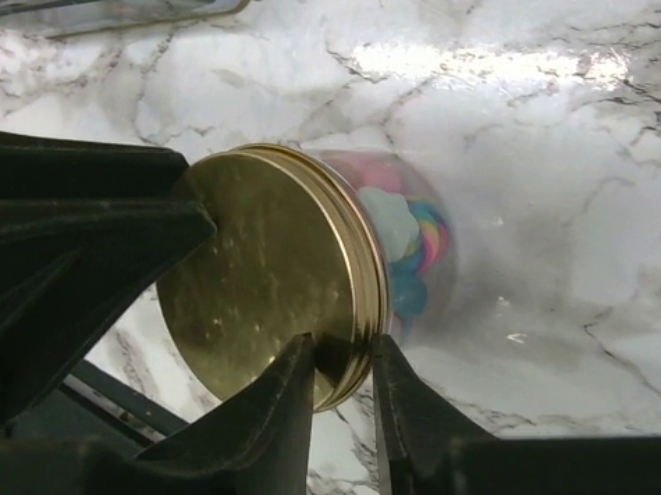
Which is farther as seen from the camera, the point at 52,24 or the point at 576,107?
the point at 52,24

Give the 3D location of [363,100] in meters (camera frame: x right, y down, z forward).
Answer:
(0.013, -0.055, 0.207)

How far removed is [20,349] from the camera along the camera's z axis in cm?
14.9

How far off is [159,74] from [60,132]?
0.323 ft

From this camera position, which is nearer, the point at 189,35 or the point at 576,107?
the point at 576,107

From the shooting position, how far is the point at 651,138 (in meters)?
0.151

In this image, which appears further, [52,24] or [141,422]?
[141,422]

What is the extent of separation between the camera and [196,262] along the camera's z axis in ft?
0.571

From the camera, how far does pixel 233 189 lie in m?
0.159

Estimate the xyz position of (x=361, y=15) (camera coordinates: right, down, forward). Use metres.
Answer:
(0.011, -0.084, 0.203)

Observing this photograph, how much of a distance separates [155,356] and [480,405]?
0.193 m

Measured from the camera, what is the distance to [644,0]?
0.148 meters

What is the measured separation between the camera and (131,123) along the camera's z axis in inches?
11.51

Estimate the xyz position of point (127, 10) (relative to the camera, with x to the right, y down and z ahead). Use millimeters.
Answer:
(-85, -99, 238)

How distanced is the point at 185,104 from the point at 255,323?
0.474ft

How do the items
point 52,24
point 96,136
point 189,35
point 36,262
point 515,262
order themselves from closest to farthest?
point 36,262
point 515,262
point 189,35
point 52,24
point 96,136

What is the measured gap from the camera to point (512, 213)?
0.178 metres

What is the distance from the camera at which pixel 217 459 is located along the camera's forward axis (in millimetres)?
71

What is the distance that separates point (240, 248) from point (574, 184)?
10.3 cm

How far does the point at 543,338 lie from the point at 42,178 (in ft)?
0.523

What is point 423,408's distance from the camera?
9.2 centimetres

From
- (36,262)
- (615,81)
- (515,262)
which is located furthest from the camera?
(515,262)

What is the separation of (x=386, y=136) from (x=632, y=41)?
0.085m
